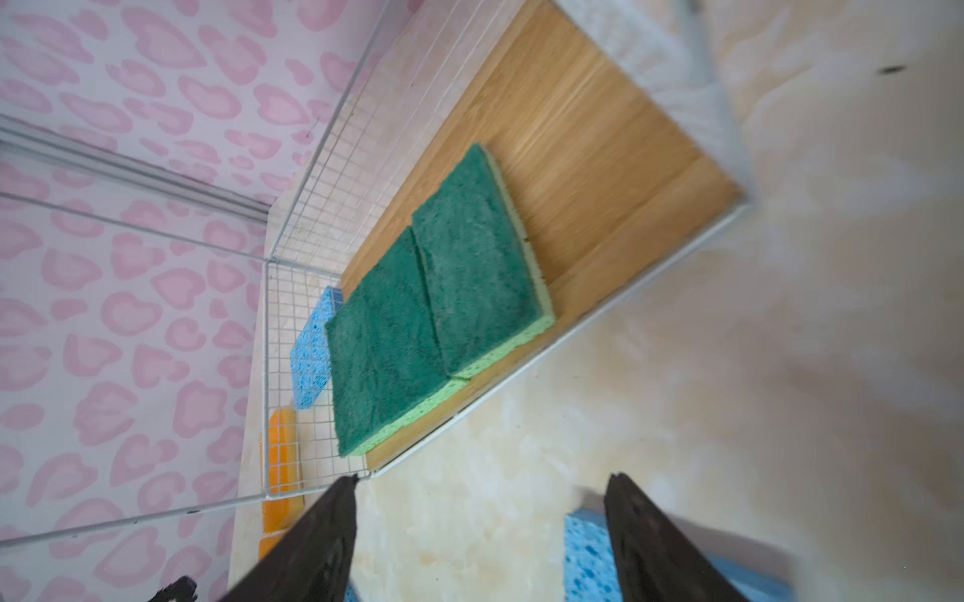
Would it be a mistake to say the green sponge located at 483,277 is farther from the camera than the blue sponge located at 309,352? yes
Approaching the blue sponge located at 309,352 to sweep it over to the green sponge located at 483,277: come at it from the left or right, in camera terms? left
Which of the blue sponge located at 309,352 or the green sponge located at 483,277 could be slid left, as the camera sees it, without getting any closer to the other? the blue sponge
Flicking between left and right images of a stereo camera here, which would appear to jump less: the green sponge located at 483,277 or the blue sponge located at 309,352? the blue sponge
